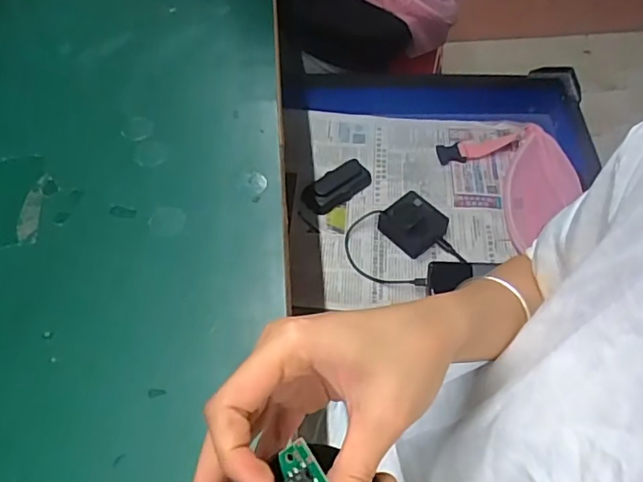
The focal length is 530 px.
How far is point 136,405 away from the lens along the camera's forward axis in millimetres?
376

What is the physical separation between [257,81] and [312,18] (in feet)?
1.303

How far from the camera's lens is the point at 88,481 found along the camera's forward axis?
35.1 centimetres

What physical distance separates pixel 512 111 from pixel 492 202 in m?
0.207

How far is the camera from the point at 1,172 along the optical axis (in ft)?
1.661

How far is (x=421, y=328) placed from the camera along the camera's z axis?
24.0 cm

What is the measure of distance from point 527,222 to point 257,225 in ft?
1.578

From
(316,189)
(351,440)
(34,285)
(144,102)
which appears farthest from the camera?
(316,189)

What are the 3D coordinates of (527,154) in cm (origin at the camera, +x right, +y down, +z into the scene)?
(32.1, -13.5, 80.8)

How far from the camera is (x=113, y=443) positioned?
361 millimetres

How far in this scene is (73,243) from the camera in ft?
1.505

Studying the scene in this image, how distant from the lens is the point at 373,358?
0.224 m

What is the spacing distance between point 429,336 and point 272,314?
19.5 centimetres

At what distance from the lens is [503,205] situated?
0.807 meters

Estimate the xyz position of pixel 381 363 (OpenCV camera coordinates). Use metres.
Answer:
(0.026, 0.052, 0.224)

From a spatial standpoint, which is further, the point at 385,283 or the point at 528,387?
the point at 385,283

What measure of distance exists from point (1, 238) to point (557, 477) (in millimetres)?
450

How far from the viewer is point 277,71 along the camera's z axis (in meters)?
0.587

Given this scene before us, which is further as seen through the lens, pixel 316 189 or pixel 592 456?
pixel 316 189

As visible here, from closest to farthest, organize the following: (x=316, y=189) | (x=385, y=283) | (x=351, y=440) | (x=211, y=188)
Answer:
(x=351, y=440), (x=211, y=188), (x=385, y=283), (x=316, y=189)

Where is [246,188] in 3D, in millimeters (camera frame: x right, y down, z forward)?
(-65, -47, 484)

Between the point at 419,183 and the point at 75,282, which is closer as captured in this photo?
the point at 75,282

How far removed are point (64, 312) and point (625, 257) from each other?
38.5 centimetres
